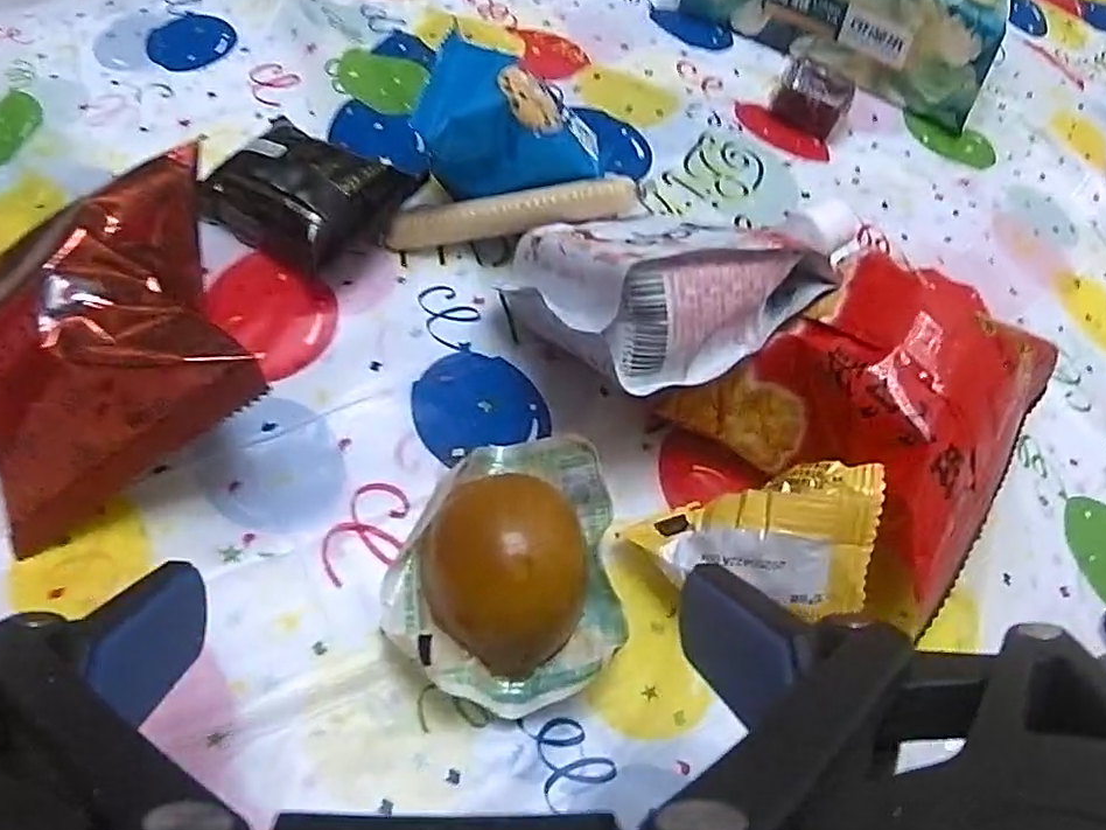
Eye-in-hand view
With the wrist camera held in place, toward which side should the orange-red bag near (x=897, y=374) be moved to centre it horizontally in the image? Answer: left
Taking the orange-red bag near (x=897, y=374) as reference, does the brown egg lie to the right or left of it in the picture? Answer: left
If the shiny red packet near (x=106, y=369) marks the destination, how far should the brown egg near (x=502, y=553) travel left/right, up/down and forward/back as the camera sees it? Answer: left 9 cm, up 4 cm and forward 0 cm
In this gripper camera view, is the brown egg too wide to fit between fingers that open to 9 cm? True or false? Answer: false
Is the orange-red bag near (x=897, y=374) down or up from the brown egg, going by the image? Answer: up
